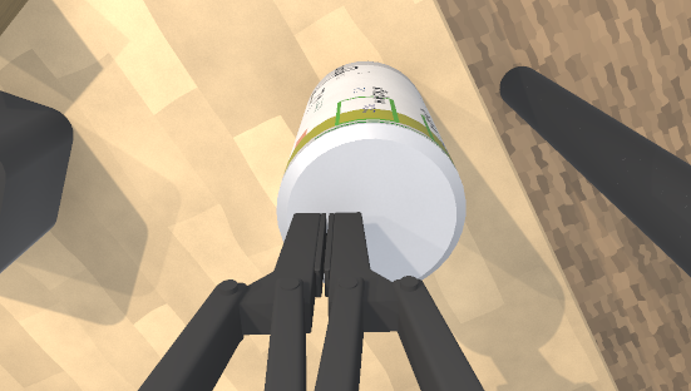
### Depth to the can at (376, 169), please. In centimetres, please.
17.3

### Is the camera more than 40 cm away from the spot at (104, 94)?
no

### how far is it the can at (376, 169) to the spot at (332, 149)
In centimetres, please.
1.6

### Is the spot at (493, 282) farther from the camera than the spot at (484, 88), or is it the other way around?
spot at (484, 88)

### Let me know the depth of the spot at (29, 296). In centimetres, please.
34.4

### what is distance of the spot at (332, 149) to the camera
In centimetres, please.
17.0

